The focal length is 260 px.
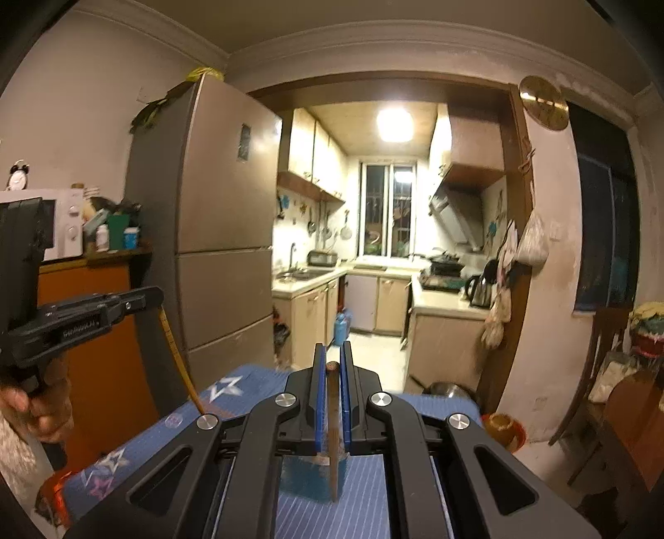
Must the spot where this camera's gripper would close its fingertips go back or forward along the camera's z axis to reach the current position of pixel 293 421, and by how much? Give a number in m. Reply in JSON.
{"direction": "back", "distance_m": 0.060}

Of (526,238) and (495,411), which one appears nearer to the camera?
(526,238)

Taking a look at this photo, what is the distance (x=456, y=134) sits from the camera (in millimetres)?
1242

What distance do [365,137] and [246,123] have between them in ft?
6.849

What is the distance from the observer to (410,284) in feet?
9.108

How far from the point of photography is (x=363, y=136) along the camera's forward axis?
257.2cm

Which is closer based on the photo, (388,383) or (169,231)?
(169,231)

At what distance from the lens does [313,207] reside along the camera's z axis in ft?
10.803

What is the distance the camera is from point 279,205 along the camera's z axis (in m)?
2.521

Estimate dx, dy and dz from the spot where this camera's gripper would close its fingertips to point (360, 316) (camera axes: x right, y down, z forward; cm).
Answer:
(36.2, 37.8, 299.9)

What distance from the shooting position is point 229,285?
998mm

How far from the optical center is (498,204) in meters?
1.426

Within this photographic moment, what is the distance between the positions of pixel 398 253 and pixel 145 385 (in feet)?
10.779

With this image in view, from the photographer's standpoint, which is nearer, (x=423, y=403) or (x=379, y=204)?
(x=423, y=403)

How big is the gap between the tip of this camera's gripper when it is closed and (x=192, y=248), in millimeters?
843

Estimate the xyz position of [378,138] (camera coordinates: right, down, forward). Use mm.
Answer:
(546, -1666, 2580)

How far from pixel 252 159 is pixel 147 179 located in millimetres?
487

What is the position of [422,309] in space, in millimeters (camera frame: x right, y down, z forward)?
(551, 160, 1472)

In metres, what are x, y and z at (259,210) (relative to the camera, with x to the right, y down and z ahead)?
(-0.332, -0.340, 1.132)

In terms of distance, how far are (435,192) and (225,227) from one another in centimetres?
192.3

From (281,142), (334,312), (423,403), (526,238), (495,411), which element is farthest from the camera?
(334,312)

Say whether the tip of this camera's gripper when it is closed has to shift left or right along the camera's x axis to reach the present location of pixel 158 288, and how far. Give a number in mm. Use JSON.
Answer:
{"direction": "left", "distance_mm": 151}

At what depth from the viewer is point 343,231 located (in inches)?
136.64

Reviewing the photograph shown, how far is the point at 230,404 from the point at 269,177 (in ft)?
3.338

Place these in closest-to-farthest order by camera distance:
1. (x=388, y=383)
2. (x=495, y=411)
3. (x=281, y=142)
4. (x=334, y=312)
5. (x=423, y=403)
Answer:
(x=423, y=403) → (x=495, y=411) → (x=281, y=142) → (x=388, y=383) → (x=334, y=312)

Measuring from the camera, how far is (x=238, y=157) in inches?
36.29

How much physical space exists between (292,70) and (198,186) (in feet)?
3.615
